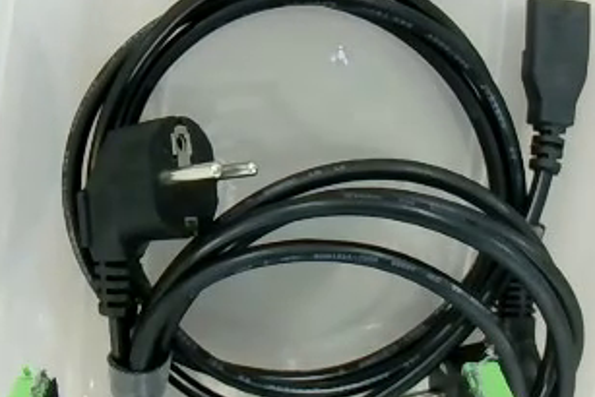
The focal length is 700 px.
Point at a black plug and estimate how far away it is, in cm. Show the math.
Position in the image: (152, 188)
Endpoints: (95, 161), (177, 237)
Apparent size = sqrt((177 - 95)**2 + (237 - 161)**2) = 112 px
Actual size ~ 3.4 cm
Distance = focal length * actual size / apparent size = 700 * 3.4 / 112 = 21.2 cm
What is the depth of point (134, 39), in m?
0.220
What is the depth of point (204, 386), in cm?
23.8
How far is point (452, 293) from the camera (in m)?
0.203
